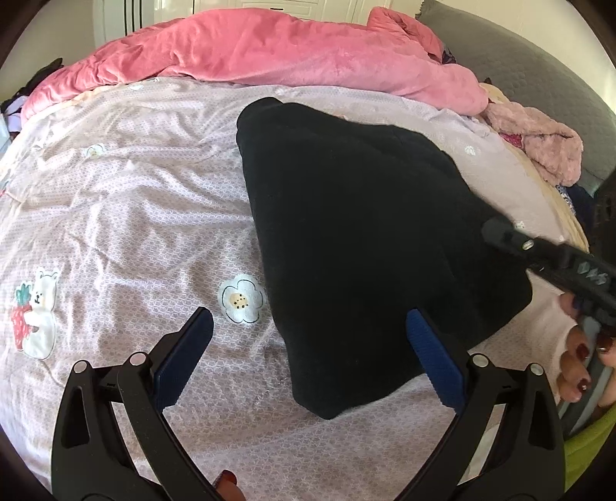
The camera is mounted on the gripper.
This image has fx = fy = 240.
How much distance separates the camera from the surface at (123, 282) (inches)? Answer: I'd estimate 5.4 inches.
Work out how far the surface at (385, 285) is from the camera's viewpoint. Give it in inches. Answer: About 4.8 inches.
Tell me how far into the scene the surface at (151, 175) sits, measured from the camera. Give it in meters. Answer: 0.188 meters.
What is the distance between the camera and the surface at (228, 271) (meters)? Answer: Its depth is about 0.163 meters.
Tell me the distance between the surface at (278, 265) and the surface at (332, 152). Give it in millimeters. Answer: Looks like 82 millimeters.
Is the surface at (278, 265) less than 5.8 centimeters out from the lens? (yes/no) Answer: no
